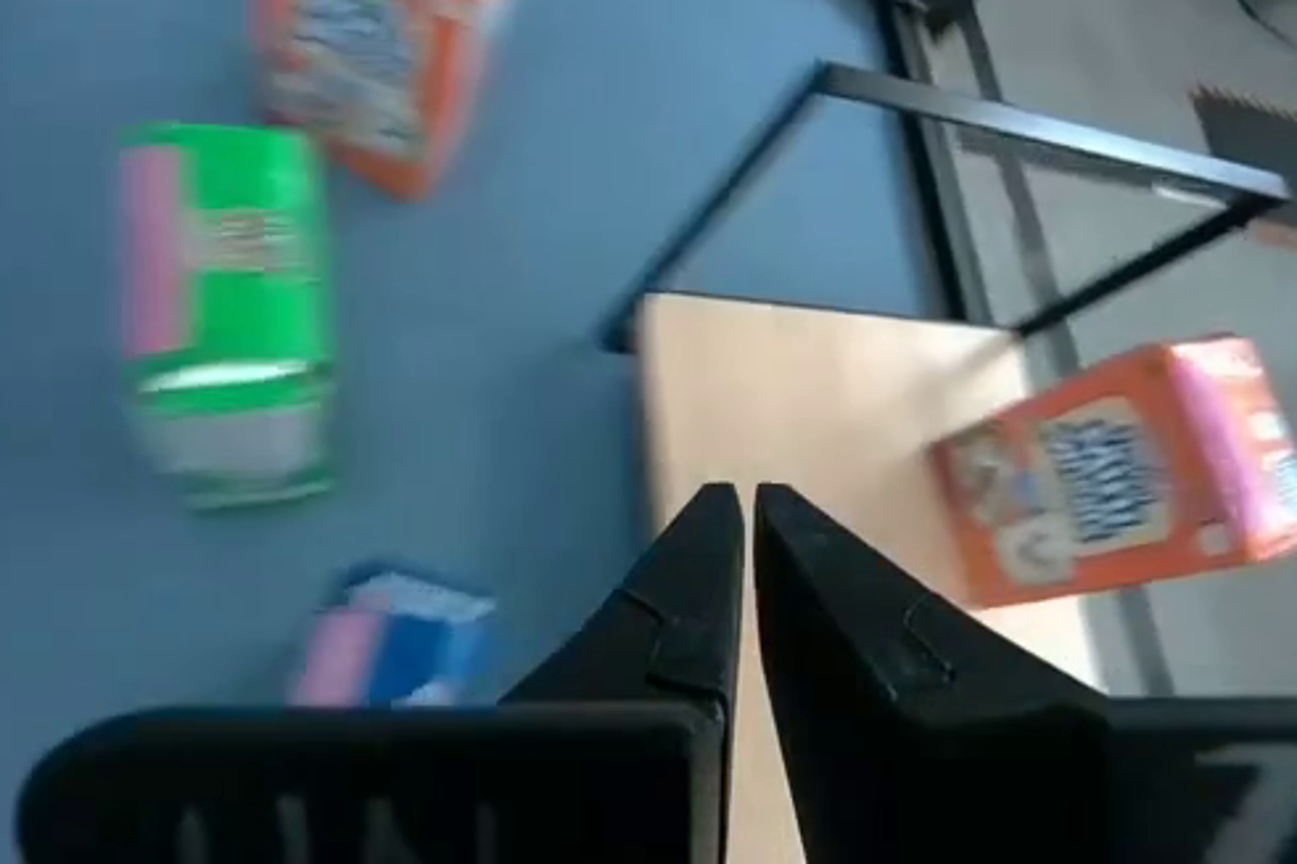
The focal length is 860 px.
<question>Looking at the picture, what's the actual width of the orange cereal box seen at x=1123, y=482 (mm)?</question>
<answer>73 mm, roughly.</answer>
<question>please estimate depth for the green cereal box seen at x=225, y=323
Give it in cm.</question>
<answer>About 19.9 cm.</answer>
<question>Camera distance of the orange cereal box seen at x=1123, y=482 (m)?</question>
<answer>I'd say 0.290 m.</answer>
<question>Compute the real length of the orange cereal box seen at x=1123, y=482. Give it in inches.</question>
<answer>4.9 in, roughly.</answer>
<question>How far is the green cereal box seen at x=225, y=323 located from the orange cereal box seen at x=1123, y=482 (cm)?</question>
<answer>I get 27.6 cm.</answer>
